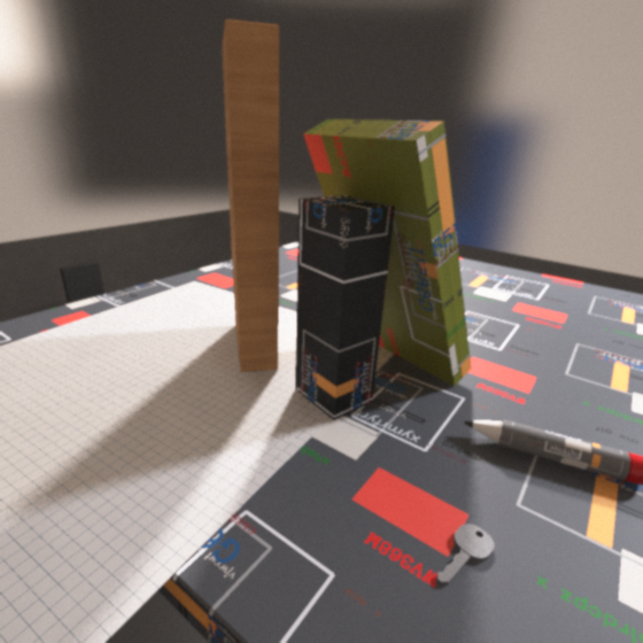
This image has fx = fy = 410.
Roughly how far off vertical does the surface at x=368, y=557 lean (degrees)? 90
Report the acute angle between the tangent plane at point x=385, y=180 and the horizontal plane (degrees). 64
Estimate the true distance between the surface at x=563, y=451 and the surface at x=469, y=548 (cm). 10.5
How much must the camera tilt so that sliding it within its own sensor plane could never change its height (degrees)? 65
